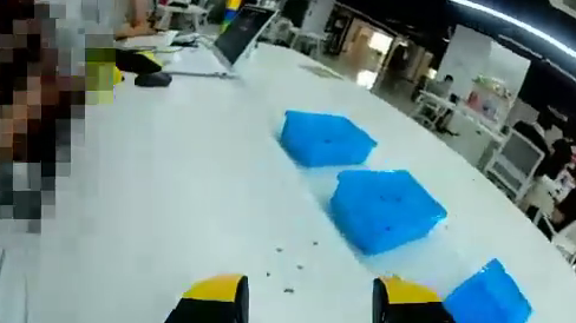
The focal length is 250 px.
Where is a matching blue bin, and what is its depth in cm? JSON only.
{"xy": [306, 136], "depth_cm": 44.5}
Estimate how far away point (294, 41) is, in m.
4.99
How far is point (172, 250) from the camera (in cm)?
23.0
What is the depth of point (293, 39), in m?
4.96
